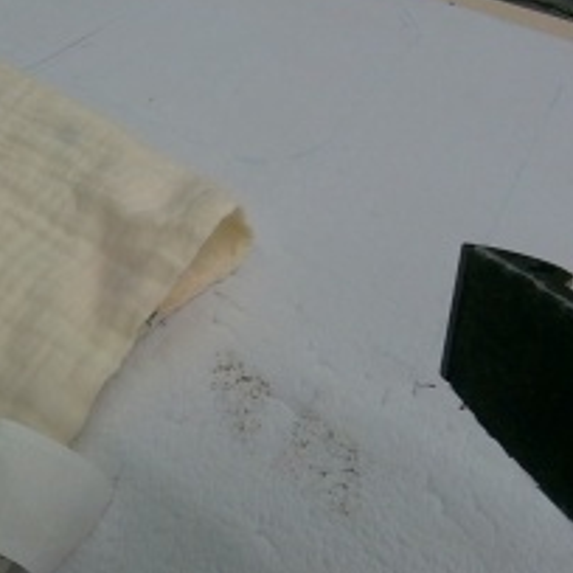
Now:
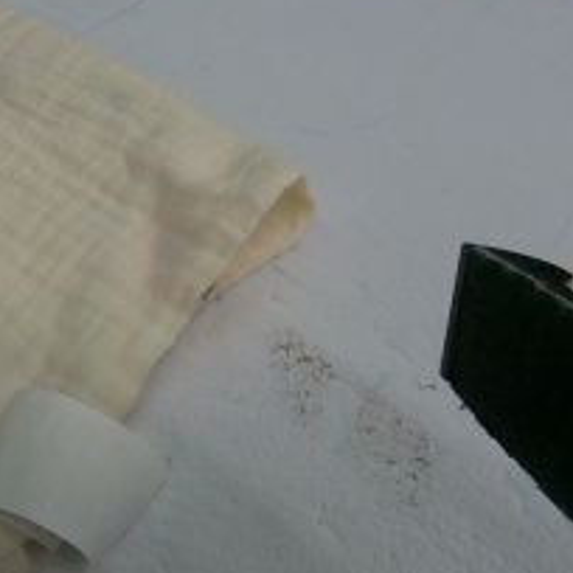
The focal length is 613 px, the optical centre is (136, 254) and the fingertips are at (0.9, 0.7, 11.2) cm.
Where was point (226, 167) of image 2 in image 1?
[169, 198]
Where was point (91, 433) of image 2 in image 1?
[39, 457]
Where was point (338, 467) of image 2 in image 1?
[275, 480]
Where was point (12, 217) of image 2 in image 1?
out of view
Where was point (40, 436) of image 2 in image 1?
out of view
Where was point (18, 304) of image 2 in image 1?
out of view
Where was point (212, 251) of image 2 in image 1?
[154, 279]
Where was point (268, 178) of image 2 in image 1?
[207, 208]
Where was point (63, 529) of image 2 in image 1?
[12, 551]
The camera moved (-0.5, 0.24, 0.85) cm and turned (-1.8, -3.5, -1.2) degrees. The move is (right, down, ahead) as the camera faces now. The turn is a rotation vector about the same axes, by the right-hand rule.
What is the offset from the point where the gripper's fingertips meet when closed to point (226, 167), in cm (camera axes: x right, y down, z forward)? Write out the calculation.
Match in image 1: (169, 198)
Lens distortion: small
Corrected for the turn = (169, 198) rotated by (1.8, 3.5, 1.2) degrees = (208, 179)
Shift in x = 208 - 226 = -18 px
Pixels from centre = 208 - 136 = 72 px
Depth = (focal length * move right - pixels from centre * move ahead) / shift = (613 * (-0.5) - 72 * 0.85) / (-18) = (-306.5 - 61.2) / (-18) = -367.7 / (-18) = 20.4 cm
Right of the camera = (x - centre x) * depth / focal length = (226 - 136) * 20.4 / 613 = 3.0 cm
Down from the camera = (y - centre y) * depth / focal length = (167 - 254) * 20.4 / 613 = -2.9 cm
From the fingertips = (right, down, depth) - fingertips = (3.0, -2.9, 20.4) - (0.9, 0.7, 11.2) = (2.1, -3.6, 9.2) cm
Would closing now pinch that exact spot? no
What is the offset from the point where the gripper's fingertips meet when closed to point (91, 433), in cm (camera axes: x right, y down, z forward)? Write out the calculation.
Match in image 1: (39, 457)
Lens distortion: small
Corrected for the turn = (39, 457) rotated by (1.8, 3.5, 1.2) degrees = (74, 433)
Shift in x = 74 - 91 = -17 px
Pixels from centre = 74 - 136 = -62 px
Depth = (focal length * move right - pixels from centre * move ahead) / shift = (613 * (-0.5) - (-62) * 0.85) / (-17) = (-306.5 - (-52.7)) / (-17) = -253.8 / (-17) = 14.9 cm
Right of the camera = (x - centre x) * depth / focal length = (91 - 136) * 14.9 / 613 = -1.1 cm
Down from the camera = (y - centre y) * depth / focal length = (433 - 254) * 14.9 / 613 = 4.4 cm
From the fingertips = (right, down, depth) - fingertips = (-1.1, 4.4, 14.9) - (0.9, 0.7, 11.2) = (-2.0, 3.7, 3.7) cm
Would closing now pinch that exact spot? no
